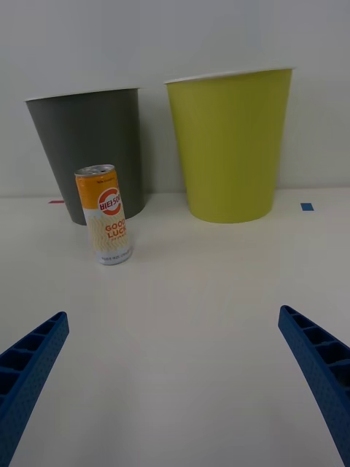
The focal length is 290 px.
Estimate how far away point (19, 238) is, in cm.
53.6
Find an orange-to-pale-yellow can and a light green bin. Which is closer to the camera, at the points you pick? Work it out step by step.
Orange-to-pale-yellow can: pixel (106, 213), depth ≈ 37.3 cm
Light green bin: pixel (230, 144), depth ≈ 43.3 cm
Comparison: 37.3 < 43.3
Closer: orange-to-pale-yellow can
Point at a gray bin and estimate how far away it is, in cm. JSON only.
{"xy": [90, 152], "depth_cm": 48.5}
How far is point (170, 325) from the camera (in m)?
0.297
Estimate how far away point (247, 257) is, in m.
0.397
